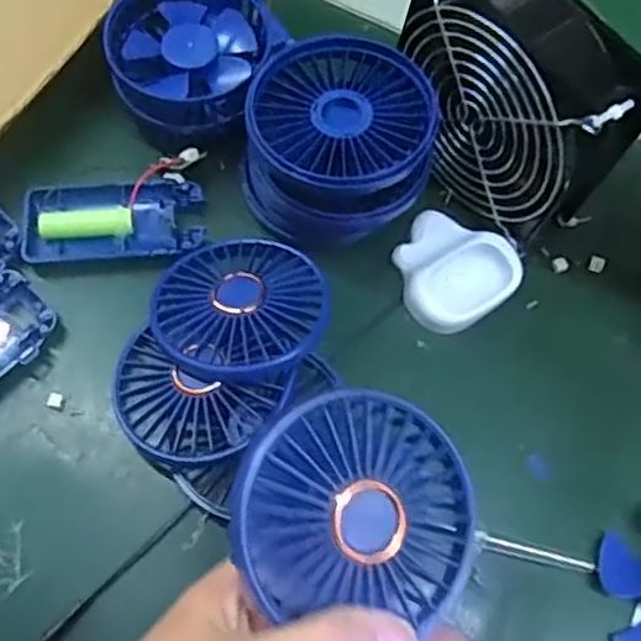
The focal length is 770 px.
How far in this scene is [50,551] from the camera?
350 millimetres

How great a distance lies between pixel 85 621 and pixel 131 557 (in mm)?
32

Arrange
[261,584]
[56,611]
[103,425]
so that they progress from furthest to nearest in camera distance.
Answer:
[103,425] > [56,611] > [261,584]

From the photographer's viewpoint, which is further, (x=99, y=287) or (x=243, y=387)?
(x=99, y=287)

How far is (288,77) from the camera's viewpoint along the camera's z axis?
14.50 inches

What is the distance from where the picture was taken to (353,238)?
16.01 inches

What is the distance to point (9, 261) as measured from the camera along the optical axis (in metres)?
0.386

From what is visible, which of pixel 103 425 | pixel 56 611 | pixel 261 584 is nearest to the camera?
pixel 261 584

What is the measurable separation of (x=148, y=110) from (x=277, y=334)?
14.2 cm

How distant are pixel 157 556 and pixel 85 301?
132 mm

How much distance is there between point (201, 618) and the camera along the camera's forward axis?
27.2cm

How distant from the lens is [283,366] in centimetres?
35.4

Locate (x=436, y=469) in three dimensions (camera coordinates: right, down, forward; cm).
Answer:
(4.4, 5.7, 30.7)

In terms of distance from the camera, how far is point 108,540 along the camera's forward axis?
1.154 feet

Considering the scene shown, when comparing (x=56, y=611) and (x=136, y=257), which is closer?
(x=56, y=611)

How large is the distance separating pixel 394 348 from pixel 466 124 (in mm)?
118

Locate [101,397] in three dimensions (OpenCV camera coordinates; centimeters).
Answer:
(-10.9, 3.8, 38.0)

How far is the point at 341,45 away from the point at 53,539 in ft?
0.887

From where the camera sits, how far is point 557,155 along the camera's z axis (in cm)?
34.9

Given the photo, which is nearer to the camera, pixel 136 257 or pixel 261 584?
pixel 261 584

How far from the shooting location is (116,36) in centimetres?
40.0

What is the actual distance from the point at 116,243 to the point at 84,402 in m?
0.084

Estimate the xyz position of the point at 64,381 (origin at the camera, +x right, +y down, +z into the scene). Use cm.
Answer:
(-12.7, 3.0, 37.9)
